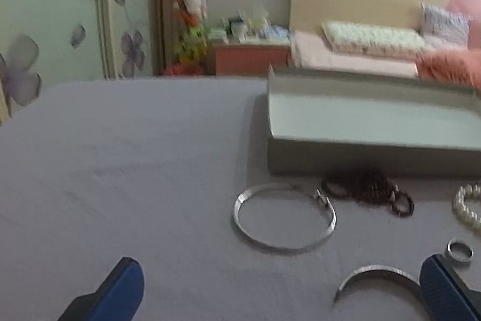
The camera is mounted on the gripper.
width of the silver cuff at (247,194), in cm? -> 7.6 cm.
Work out how far the silver cuff at (247,194) is from the camera's viewpoint. Measure in cm. -> 25.8 cm.
